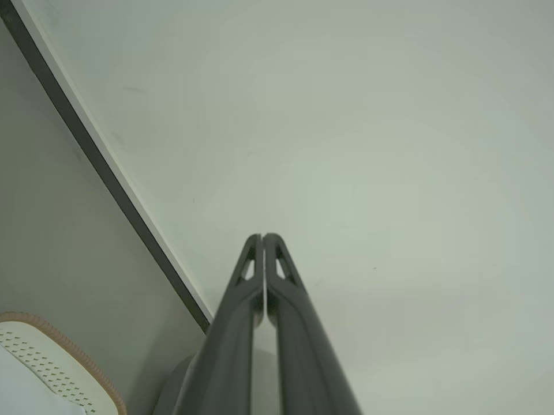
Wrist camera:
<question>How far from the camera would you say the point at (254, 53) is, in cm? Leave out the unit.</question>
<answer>53.6</answer>
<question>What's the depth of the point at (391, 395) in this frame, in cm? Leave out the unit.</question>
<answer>106.0</answer>
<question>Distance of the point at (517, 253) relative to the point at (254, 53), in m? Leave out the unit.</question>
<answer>0.795</answer>
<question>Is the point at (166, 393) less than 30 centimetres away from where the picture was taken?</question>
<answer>No.</answer>
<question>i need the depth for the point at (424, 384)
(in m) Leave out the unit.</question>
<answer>1.012</answer>
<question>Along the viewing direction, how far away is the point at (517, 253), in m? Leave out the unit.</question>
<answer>0.728</answer>
